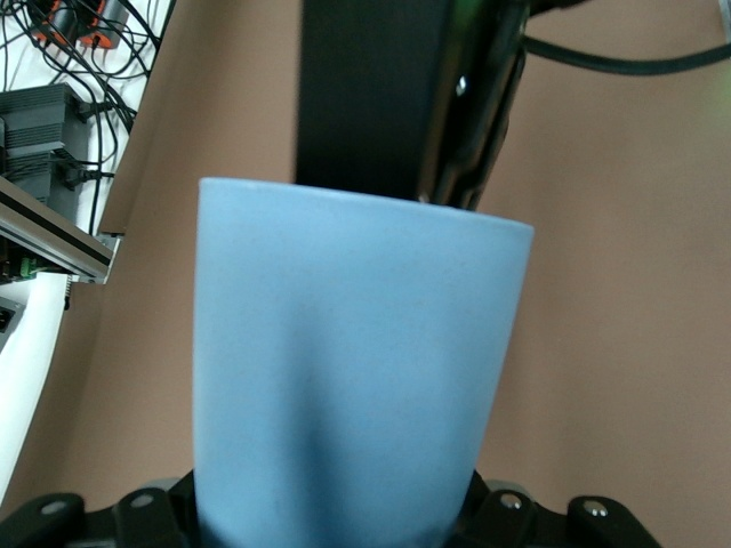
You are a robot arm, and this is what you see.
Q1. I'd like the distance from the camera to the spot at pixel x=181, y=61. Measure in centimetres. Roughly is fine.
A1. Estimated at 74 centimetres.

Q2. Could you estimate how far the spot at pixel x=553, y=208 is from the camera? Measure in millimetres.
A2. Estimated at 614 millimetres.

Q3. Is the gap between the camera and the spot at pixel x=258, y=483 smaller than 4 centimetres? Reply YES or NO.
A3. NO

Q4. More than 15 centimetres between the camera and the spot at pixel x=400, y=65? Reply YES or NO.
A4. NO

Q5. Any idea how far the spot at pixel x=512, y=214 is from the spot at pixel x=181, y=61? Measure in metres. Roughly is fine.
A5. Close to 0.60 metres.

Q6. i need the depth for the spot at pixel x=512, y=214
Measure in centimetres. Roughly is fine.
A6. The spot at pixel x=512, y=214 sits about 61 centimetres away.

